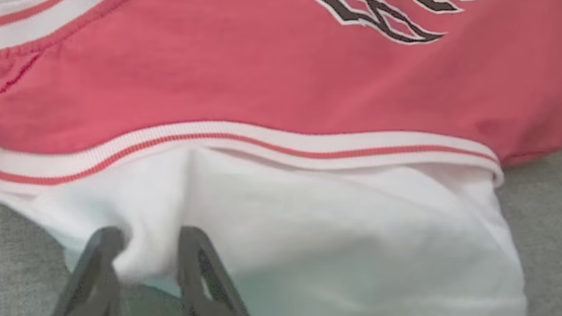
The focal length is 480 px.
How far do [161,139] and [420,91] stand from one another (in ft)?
0.313

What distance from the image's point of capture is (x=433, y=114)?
0.183 meters

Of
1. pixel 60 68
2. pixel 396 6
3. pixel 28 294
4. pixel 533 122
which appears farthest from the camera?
pixel 396 6

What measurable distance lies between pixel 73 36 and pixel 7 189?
0.239 ft

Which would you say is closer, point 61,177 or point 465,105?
point 61,177

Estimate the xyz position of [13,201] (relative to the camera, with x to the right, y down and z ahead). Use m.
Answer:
(-0.069, 0.011, 0.114)

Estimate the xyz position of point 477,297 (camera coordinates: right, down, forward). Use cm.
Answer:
(4.8, 3.6, 13.5)

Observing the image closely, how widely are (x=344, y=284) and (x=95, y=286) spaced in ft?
0.220

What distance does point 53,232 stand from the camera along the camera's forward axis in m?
0.110

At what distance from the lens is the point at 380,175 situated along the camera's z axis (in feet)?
0.484

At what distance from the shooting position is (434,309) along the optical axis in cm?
13.2

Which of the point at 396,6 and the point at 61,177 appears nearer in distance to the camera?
the point at 61,177

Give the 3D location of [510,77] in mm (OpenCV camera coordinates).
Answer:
(80, -28, 204)

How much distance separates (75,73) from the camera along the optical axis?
158 millimetres

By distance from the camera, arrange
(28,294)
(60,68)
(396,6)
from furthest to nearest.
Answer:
(396,6), (60,68), (28,294)

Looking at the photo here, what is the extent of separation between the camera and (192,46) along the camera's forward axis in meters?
0.180

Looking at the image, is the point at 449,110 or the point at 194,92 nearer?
the point at 194,92

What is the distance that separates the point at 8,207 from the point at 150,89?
6.3 cm

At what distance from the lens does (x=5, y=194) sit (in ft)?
0.382

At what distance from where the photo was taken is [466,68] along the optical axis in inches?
8.08

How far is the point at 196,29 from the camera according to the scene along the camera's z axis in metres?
0.185

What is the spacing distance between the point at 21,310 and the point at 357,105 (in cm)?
12.5

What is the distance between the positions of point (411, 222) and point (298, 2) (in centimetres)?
11.5
